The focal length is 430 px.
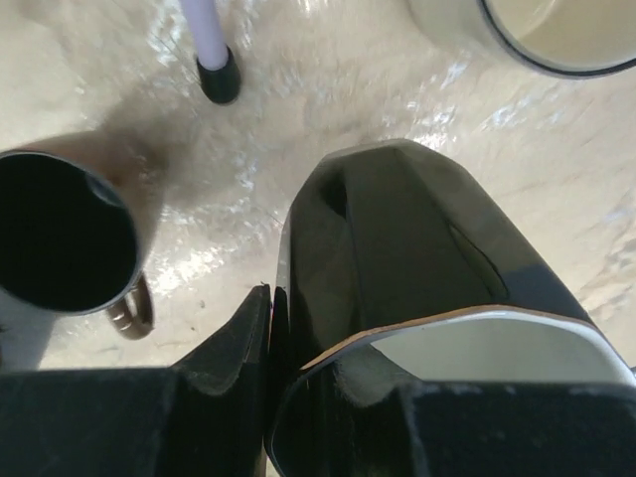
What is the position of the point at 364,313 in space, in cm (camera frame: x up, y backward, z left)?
(-1.6, -9.5, -1.0)

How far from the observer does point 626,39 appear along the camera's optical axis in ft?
0.51

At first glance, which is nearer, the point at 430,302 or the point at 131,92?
the point at 430,302

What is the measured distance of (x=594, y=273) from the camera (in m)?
0.29

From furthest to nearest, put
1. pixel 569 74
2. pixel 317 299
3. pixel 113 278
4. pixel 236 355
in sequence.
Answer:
pixel 113 278 → pixel 569 74 → pixel 317 299 → pixel 236 355

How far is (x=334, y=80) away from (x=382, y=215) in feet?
0.39

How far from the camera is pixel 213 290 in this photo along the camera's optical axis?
267mm

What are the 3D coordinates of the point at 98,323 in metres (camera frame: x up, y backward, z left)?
(-0.055, -0.270, 0.142)

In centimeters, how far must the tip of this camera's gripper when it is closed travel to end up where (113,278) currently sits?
7.7

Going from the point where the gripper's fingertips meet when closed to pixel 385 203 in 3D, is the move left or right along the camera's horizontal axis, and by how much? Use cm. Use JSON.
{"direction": "right", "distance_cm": 3.0}

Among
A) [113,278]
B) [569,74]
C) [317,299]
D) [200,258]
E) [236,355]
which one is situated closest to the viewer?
[236,355]

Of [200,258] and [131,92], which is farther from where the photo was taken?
[200,258]

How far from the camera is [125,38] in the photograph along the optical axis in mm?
202

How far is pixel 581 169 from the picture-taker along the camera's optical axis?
255mm

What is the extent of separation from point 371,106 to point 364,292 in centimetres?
15.2

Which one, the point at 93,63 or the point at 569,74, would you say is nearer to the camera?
the point at 569,74

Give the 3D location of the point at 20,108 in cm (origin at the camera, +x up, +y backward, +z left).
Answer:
(6.6, -21.0, 15.1)

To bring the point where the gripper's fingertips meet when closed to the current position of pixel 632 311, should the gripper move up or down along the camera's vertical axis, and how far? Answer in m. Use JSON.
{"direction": "down", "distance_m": 0.022}

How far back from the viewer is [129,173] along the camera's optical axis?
0.16 metres

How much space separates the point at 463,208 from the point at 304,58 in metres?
0.13

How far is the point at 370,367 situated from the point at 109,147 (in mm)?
144

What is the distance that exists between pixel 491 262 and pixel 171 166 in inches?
7.05

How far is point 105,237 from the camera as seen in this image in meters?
0.20

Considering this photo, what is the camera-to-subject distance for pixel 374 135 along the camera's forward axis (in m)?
0.23

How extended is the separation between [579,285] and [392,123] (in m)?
0.17

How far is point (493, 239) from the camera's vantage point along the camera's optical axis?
116mm

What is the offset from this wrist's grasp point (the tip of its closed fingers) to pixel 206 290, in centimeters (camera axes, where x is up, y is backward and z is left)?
(-0.4, -11.9, 6.0)
